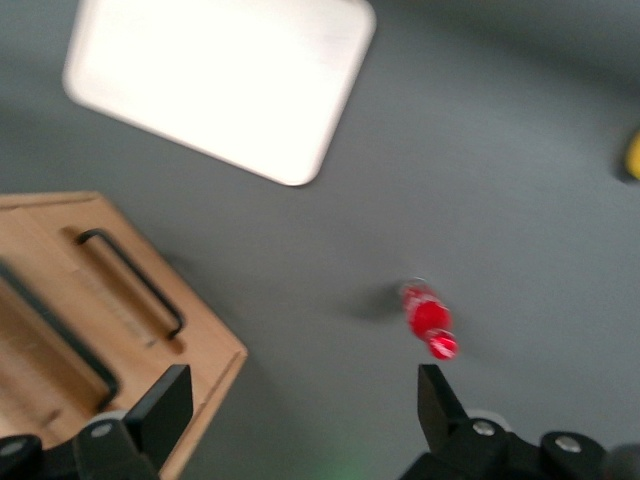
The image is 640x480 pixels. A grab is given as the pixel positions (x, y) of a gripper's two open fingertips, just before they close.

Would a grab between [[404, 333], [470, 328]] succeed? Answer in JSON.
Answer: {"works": true}

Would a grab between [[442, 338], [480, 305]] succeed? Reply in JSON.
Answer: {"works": false, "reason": "finger_hits_object"}

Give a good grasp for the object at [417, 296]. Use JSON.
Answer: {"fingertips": [[415, 347], [459, 328]]}

